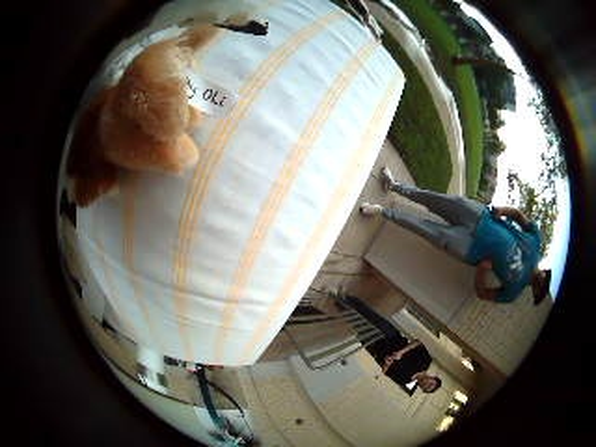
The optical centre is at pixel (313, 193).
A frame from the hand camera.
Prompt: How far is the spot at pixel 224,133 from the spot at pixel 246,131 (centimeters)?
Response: 1.8

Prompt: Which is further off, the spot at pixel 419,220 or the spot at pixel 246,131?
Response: spot at pixel 419,220

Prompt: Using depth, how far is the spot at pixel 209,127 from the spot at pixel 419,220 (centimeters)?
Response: 125.1

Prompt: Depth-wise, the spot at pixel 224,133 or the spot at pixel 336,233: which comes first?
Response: spot at pixel 224,133

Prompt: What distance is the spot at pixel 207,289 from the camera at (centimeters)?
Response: 11.5

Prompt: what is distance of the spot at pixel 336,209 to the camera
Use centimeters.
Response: 16.2

